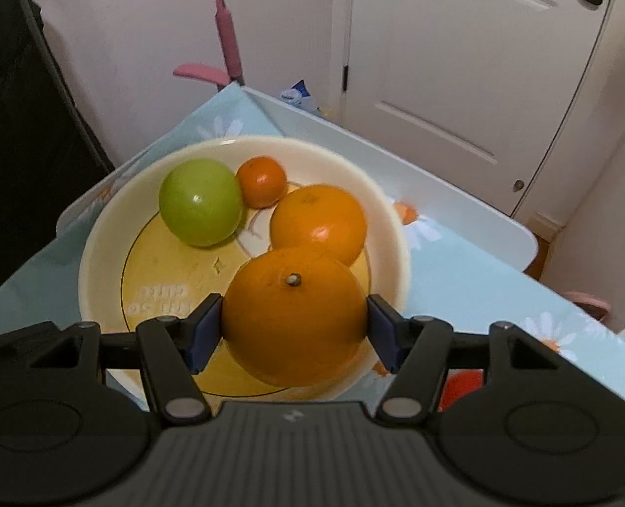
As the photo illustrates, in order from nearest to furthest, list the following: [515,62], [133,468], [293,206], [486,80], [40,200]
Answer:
[133,468] < [293,206] < [40,200] < [515,62] < [486,80]

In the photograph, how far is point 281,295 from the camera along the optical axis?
12.4 centimetres

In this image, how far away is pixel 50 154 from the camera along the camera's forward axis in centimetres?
43.4

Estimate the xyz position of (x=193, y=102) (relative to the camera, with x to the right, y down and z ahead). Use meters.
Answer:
(-0.301, -0.381, 0.844)

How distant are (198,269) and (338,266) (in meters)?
0.132

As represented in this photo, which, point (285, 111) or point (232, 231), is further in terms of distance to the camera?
point (285, 111)

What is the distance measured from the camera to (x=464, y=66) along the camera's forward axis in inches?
37.58

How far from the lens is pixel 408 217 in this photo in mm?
269

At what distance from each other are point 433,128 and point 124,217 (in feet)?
3.916

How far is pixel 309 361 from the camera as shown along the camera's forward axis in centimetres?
12.2

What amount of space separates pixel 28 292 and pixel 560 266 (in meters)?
1.239

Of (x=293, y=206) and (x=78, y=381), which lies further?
(x=293, y=206)

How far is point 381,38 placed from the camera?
105.5cm

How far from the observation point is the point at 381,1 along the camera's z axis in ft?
3.097

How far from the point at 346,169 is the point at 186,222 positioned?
0.114 m

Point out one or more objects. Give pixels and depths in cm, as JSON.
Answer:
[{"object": "green apple", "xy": [201, 202], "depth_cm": 21.2}, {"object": "orange", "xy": [318, 224], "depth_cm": 20.7}, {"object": "small tangerine", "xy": [262, 182], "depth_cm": 24.6}]

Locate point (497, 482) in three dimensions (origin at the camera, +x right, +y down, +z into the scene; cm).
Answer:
(2.7, 3.4, 4.1)

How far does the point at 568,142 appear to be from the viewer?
2.931 ft
